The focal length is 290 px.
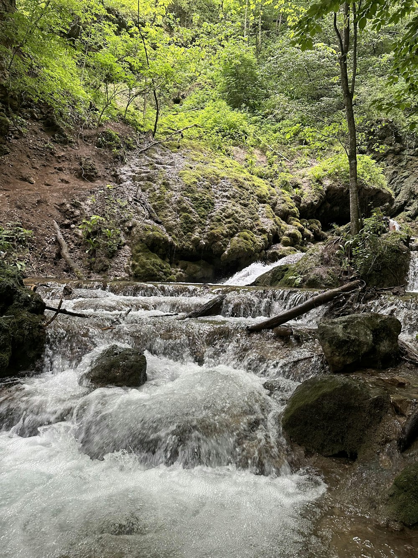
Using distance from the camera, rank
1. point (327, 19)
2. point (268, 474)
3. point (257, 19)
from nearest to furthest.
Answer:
point (268, 474)
point (327, 19)
point (257, 19)

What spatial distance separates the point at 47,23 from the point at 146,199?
6.30 meters

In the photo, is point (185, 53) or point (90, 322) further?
point (185, 53)

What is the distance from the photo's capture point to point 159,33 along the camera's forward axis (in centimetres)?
1264

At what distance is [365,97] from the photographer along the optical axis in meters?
16.6

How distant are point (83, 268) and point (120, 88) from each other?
540 inches

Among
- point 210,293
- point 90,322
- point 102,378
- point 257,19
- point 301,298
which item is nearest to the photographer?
point 102,378

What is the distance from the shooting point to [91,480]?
2.58 m

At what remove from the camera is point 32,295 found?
204 inches

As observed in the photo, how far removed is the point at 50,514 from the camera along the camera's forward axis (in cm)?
215

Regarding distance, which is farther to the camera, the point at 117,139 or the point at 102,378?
the point at 117,139

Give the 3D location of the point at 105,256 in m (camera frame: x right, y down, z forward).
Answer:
(-3.58, -0.78, 10.17)

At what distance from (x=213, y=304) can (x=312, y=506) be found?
450 cm

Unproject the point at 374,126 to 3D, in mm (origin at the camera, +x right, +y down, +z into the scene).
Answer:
(9386, -8616, 16578)

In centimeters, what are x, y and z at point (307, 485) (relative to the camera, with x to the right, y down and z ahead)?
(85, 177, 251)

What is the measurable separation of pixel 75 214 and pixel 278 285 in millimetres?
7585

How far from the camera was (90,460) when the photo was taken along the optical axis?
9.46 feet

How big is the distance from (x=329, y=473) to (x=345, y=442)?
1.08 ft

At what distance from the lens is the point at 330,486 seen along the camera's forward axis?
247cm

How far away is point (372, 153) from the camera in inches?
741

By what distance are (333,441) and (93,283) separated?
697 centimetres

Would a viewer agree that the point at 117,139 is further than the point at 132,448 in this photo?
Yes

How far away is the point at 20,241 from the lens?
921cm
